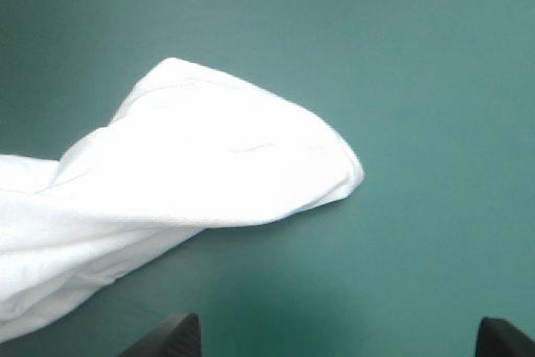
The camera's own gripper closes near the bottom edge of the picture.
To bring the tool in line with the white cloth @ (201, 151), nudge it left.
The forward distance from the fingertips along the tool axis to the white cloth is 5 in.
